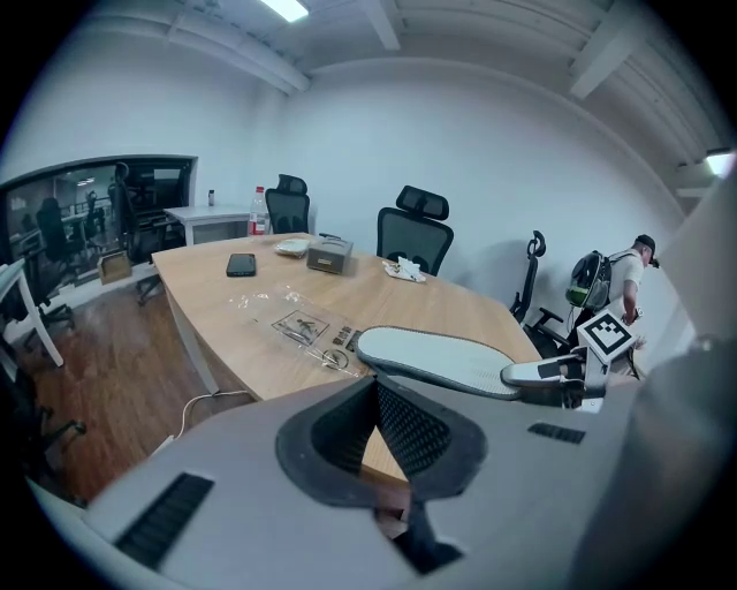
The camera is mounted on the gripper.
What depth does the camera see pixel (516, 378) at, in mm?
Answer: Roughly 179mm.
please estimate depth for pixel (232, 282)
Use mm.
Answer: Roughly 351mm.
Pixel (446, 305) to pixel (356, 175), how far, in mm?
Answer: Roughly 1613mm.
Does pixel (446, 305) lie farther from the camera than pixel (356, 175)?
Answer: No.
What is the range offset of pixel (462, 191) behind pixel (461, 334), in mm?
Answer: Roughly 875mm.
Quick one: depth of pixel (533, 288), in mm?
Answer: Roughly 1216mm.
